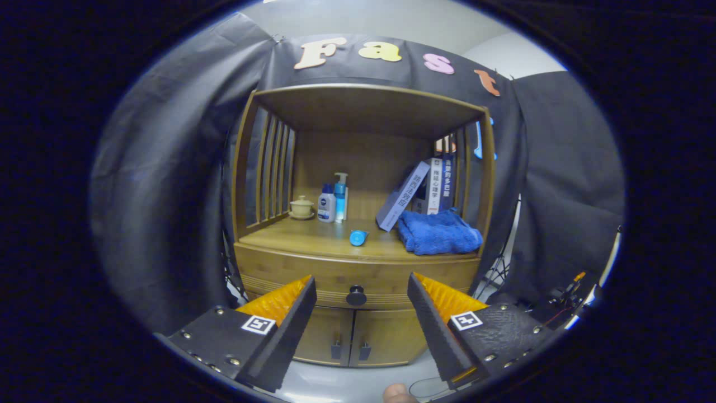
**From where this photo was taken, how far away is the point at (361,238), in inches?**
15.1

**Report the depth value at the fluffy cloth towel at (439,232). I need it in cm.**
33.6

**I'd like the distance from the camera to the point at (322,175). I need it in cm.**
65.6

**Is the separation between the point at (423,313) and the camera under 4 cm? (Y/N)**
N

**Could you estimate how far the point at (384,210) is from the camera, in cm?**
60.0

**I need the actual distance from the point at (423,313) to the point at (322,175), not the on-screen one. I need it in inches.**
24.7

